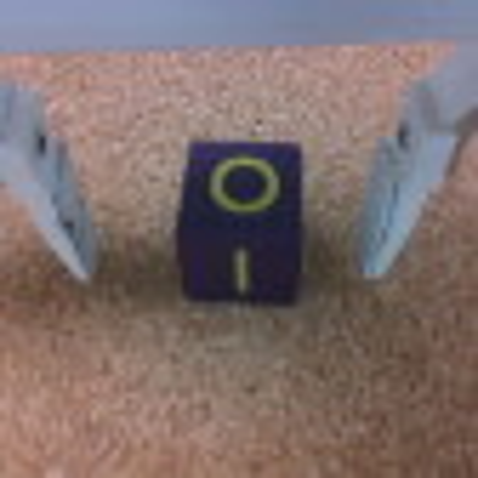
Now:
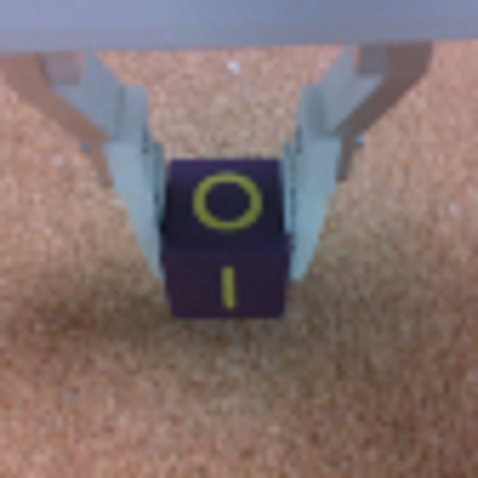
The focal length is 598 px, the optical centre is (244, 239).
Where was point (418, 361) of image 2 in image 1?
[428, 293]
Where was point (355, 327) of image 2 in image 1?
[361, 262]
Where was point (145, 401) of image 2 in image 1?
[142, 341]
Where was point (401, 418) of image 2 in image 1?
[411, 350]
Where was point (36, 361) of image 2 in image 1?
[29, 306]
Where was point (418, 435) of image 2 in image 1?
[429, 366]
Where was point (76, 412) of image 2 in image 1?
[72, 354]
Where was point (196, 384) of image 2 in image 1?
[195, 323]
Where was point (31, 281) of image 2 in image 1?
[22, 228]
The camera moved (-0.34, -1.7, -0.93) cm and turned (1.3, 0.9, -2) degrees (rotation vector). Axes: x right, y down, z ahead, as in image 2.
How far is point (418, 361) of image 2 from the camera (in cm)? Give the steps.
In image 1: (428, 293)
Lens distortion: small
With the camera's turn undone = (428, 293) rotated by (-1.3, -0.9, 2) degrees = (416, 313)
Parallax in y = 313 − 361 = -48 px
Pixels from centre = 313 − 239 = 74 px
Depth = (focal length × move down − pixels from centre × move ahead) / parallax = (598 × (-1.7) − 74 × (-0.93)) / (-48) = (-1016.6 − (-68.82)) / (-48) = -947.78 / (-48) = 19.7 cm
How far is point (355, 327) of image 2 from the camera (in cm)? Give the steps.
In image 1: (361, 262)
Lens distortion: small
With the camera's turn undone = (361, 262) rotated by (-1.3, -0.9, 2) degrees = (350, 279)
Parallax in y = 279 − 327 = -48 px
Pixels from centre = 279 − 239 = 40 px
Depth = (focal length × move down − pixels from centre × move ahead) / parallax = (598 × (-1.7) − 40 × (-0.93)) / (-48) = (-1016.6 − (-37.2)) / (-48) = -979.4 / (-48) = 20.4 cm
